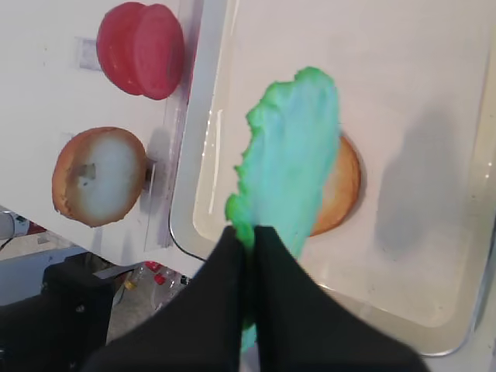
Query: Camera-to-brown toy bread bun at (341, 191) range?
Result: Somewhere near 28.5 cm.
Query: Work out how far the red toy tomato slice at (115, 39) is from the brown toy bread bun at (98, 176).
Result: roughly 12.0 cm
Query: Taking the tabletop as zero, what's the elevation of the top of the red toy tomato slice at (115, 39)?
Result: Its top is 8.2 cm up.
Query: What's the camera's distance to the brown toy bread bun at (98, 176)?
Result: Roughly 34.5 cm from the viewpoint.
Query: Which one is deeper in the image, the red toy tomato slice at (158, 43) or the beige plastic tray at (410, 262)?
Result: the red toy tomato slice
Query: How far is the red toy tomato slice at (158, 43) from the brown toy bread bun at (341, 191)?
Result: Best guess: 19.8 cm.
